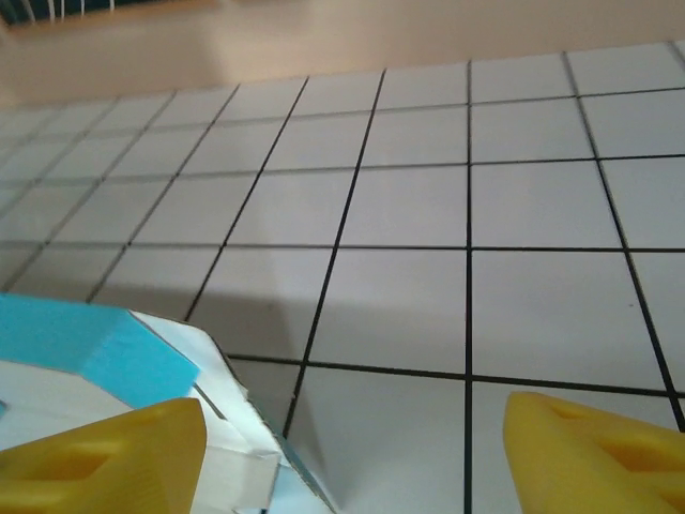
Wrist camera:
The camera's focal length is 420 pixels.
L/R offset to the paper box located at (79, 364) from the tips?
left: 0.083 meters
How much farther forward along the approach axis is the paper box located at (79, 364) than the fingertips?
0.033 meters
